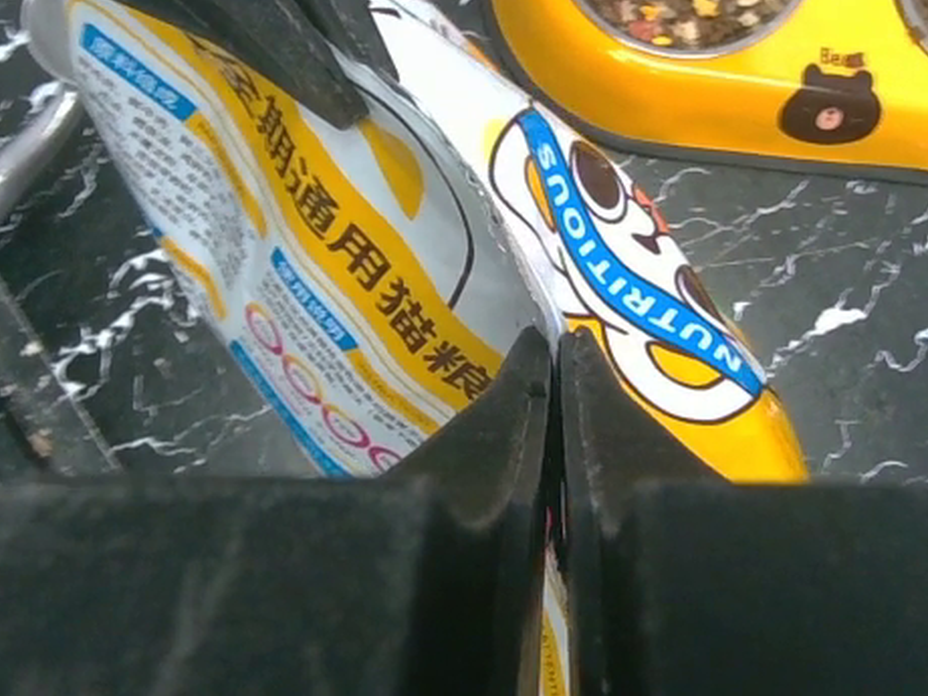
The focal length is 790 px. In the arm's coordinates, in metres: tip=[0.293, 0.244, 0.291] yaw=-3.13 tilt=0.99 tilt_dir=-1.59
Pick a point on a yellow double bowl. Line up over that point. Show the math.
Yellow double bowl: pixel (840, 81)
Where the gripper would land: (539, 340)
Gap right in the picture ~ 0.147 m
Gap up in the picture ~ 0.128 m
Picture right, in the arm's axes = (cos(yaw), sin(yaw)) = (cos(-3.13), sin(-3.13)) = (-1.000, -0.012)
Picture up, in the arm's axes = (-sin(yaw), cos(yaw)) = (0.012, -1.000)
Move = gap right * picture right + gap up * picture up = 0.147 * (-1.000, -0.012) + 0.128 * (0.012, -1.000) = (-0.145, -0.130) m
Target = tip + move = (0.293, 0.244) + (-0.145, -0.130) = (0.148, 0.114) m
Length of the move = sqrt((-0.145)**2 + (-0.130)**2) = 0.195 m
Lined up before moving (within 0.02 m)? 0.195 >= 0.02, so no
